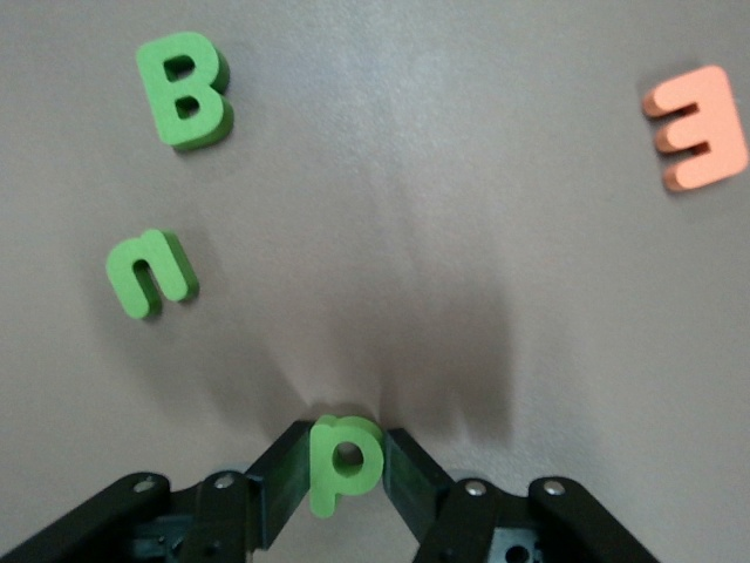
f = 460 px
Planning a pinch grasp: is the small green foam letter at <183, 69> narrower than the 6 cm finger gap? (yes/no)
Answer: Yes
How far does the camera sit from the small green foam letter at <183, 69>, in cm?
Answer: Approx. 14.2 cm
